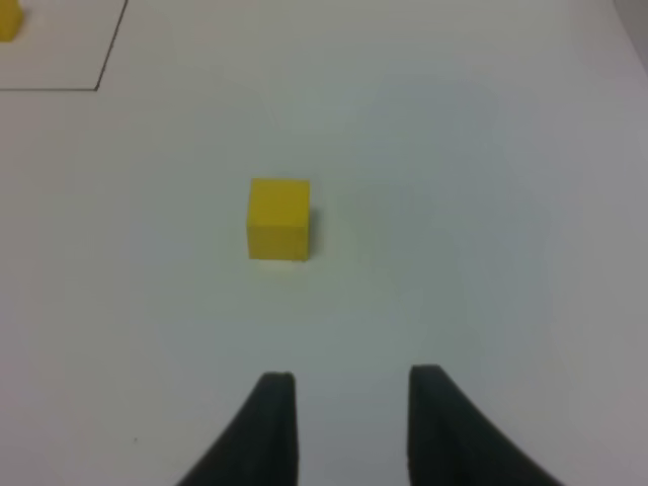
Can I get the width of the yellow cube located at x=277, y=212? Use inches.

1.5 inches

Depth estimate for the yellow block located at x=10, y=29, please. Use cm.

I'd say 53.5 centimetres.

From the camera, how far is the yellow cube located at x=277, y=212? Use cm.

The depth is 39.6 centimetres.

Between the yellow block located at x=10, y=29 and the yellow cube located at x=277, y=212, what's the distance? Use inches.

approx 12.7 inches

